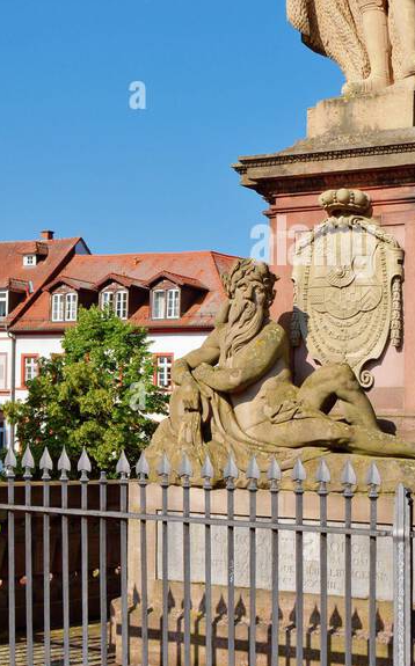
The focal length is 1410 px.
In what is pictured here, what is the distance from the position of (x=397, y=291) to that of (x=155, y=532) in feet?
7.82

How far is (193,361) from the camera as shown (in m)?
9.80

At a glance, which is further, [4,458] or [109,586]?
[109,586]

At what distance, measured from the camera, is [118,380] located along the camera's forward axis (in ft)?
155

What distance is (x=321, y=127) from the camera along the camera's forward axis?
10.5m

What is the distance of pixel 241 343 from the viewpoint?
9772mm

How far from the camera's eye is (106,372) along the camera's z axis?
47617mm

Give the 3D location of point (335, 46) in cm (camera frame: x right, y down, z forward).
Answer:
(102, -228, 1109)

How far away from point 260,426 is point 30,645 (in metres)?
2.23

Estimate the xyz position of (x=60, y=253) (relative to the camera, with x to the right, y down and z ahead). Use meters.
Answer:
(-6.93, -3.80, 67.39)

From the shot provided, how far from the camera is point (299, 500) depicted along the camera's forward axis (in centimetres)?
704

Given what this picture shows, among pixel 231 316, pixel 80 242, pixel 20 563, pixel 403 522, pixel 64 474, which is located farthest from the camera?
pixel 80 242

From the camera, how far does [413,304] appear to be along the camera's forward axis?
9684 millimetres

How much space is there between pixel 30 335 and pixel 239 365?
179 feet

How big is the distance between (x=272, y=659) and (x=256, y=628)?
53.8 inches

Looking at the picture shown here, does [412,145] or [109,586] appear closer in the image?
[412,145]

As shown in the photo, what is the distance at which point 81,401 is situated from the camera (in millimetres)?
45141

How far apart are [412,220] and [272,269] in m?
1.26

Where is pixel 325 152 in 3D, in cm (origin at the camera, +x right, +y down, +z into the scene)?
(84, -130, 1004)

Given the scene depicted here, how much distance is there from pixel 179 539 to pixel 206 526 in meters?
2.23

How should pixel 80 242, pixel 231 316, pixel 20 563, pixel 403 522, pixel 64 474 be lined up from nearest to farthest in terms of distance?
pixel 403 522, pixel 64 474, pixel 231 316, pixel 20 563, pixel 80 242

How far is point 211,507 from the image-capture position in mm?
8807

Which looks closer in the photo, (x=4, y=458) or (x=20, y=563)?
(x=4, y=458)
